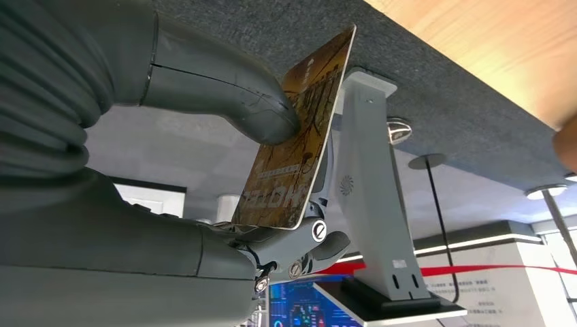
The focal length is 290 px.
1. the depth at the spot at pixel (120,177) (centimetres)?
240.6
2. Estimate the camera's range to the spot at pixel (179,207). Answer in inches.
106.4
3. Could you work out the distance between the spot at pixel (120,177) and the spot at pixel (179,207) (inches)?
22.0
